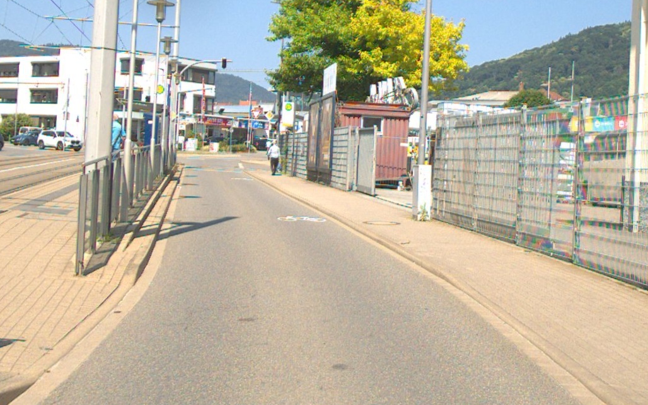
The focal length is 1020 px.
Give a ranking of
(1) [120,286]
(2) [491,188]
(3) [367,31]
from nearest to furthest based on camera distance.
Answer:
1. (1) [120,286]
2. (2) [491,188]
3. (3) [367,31]

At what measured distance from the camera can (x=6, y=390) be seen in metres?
5.91

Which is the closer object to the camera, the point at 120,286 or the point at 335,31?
the point at 120,286

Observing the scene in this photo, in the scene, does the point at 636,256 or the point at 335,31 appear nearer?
the point at 636,256

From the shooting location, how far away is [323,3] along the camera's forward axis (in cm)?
5562

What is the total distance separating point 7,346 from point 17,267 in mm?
3749

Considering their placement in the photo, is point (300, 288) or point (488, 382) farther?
point (300, 288)

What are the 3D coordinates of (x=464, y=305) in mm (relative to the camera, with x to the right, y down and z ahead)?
(1385, 962, 10029)

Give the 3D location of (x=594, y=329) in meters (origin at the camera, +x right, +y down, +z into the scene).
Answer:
(2.33, 1.04, 8.79)

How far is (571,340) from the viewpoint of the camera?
27.4 ft

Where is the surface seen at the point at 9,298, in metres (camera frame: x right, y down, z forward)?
(-2.83, 0.82, 9.30)

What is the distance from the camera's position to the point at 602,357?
7535 mm

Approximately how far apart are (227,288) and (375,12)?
4141 centimetres

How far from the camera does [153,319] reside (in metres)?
8.78

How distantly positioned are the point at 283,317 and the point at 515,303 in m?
2.50

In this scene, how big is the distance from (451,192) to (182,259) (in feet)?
29.0

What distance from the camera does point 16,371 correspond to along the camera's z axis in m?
6.62

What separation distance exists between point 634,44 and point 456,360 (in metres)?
14.7

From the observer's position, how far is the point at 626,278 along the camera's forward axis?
11833 mm

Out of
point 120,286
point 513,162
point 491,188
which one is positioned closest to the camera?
point 120,286

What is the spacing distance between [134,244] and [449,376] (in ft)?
24.5

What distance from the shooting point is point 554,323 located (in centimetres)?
907

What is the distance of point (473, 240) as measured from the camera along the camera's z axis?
16.2 metres
